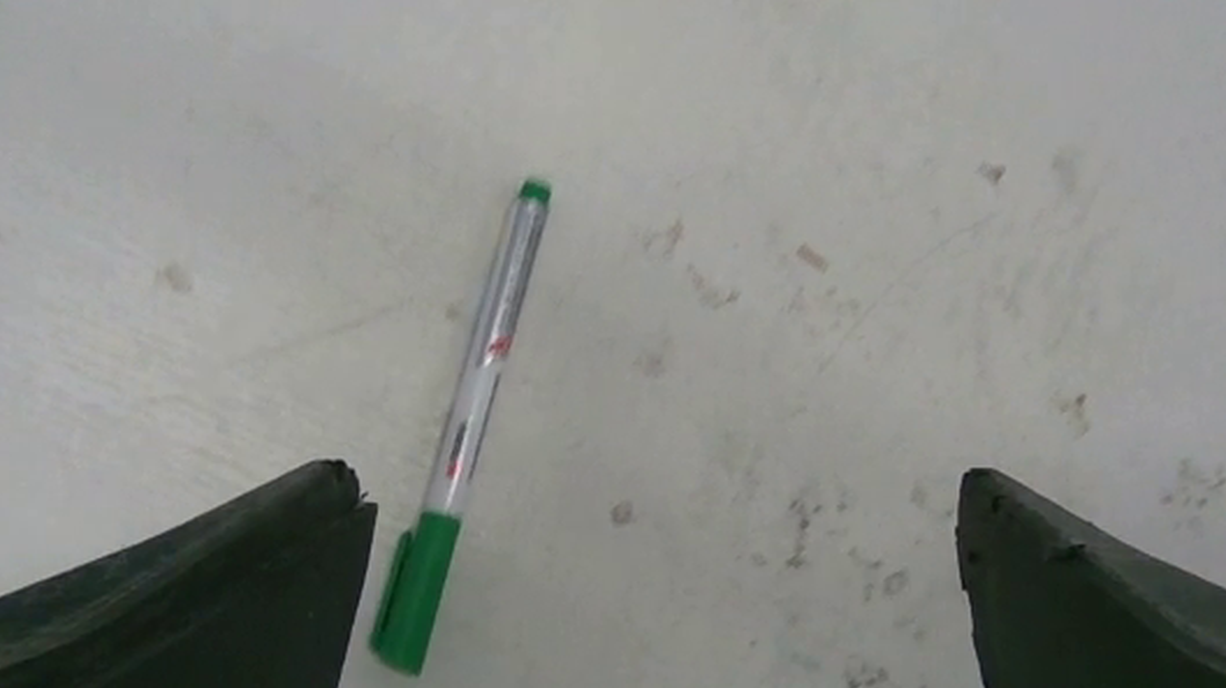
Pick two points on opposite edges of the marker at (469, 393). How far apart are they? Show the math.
Real size ≈ 14.3 cm
Edge pixels: (392, 664), (531, 179)
Size in pixels = √((531 - 392)² + (664 - 179)²) = 505 px
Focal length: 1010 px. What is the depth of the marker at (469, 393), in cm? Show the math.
Distance from the camera = focal length × real size / size in pixels = 1010 × 14.3 / 505 = 28.6 cm
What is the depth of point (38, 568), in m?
0.234
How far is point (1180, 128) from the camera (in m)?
0.437
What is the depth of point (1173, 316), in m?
0.416
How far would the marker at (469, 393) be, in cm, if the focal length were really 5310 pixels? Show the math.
Distance from the camera = focal length × real size / size in pixels = 5310 × 14.3 / 505 = 150.4 cm
